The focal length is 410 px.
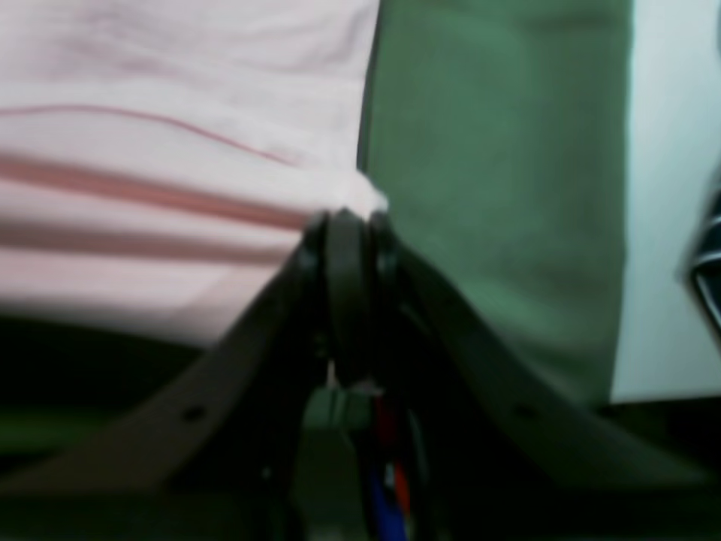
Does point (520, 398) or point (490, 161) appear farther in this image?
point (490, 161)

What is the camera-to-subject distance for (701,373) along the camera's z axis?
0.927 feet

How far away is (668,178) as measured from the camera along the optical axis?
28.3 cm

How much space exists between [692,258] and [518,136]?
15.7 centimetres

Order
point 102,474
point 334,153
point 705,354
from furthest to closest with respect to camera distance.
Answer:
point 705,354 → point 334,153 → point 102,474

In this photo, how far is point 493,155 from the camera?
247mm

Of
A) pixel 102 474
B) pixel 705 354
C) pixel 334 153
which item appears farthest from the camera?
pixel 705 354

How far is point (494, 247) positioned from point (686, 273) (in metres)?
0.154

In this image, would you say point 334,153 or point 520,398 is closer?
point 520,398

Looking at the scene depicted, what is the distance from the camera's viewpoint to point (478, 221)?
0.243 meters

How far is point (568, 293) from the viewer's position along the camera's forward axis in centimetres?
25.6

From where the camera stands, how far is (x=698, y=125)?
0.959ft

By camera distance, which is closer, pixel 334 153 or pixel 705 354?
pixel 334 153

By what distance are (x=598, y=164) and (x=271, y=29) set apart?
0.216 m

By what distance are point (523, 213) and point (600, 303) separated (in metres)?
0.078

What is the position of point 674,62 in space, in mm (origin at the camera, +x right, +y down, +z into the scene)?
(224, -148, 288)

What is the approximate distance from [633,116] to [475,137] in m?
0.124

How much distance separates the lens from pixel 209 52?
0.690ft

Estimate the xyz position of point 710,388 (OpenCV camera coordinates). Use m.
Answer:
(0.245, 0.083, 0.283)

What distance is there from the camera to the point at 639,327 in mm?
273

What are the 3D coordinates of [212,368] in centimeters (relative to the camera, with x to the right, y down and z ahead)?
(-2.4, 1.6, 6.8)

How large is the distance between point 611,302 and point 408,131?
0.170 metres

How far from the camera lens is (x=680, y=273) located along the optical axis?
0.928 ft
